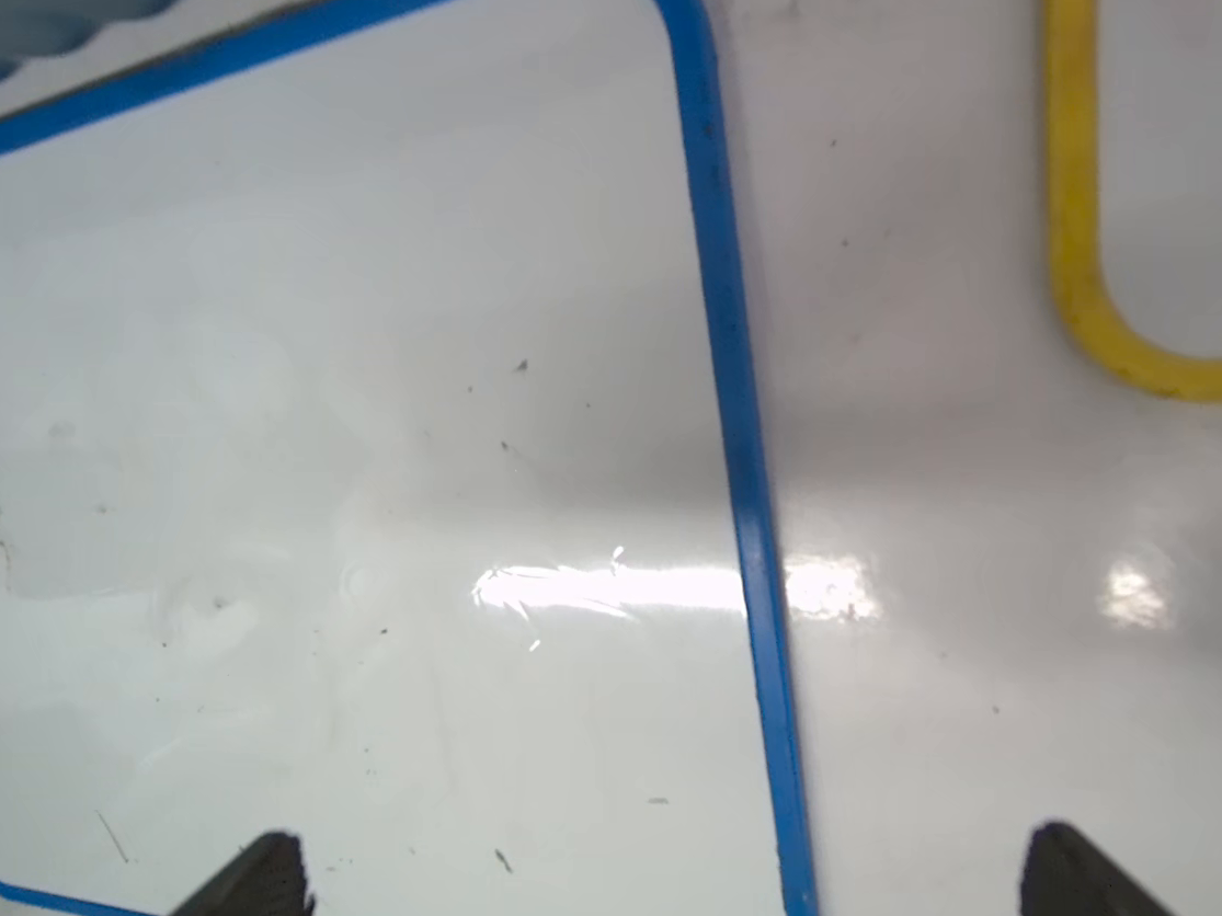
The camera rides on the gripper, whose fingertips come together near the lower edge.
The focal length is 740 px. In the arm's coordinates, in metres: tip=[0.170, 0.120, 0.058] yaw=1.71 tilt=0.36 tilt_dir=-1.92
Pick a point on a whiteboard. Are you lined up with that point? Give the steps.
Whiteboard: pixel (309, 466)
Spot straight below the gripper: (749, 666)
Error right in the picture ~ -0.101 m
Error up in the picture ~ 0.029 m
Picture right, in the arm's axes = (cos(yaw), sin(yaw)) = (cos(1.71), sin(1.71)) = (-0.139, 0.990)
Picture up, in the arm's axes = (-sin(yaw), cos(yaw)) = (-0.990, -0.139)
Move = error right * picture right + error up * picture up = -0.101 * (-0.139, 0.990) + 0.029 * (-0.990, -0.139) = (-0.015, -0.104) m
Target = tip + move = (0.170, 0.120) + (-0.015, -0.104) = (0.155, 0.016) m
Distance to move = sqrt((-0.015)**2 + (-0.104)**2) = 0.105 m
Lined up (within 0.02 m)? 0.105 >= 0.02, so no
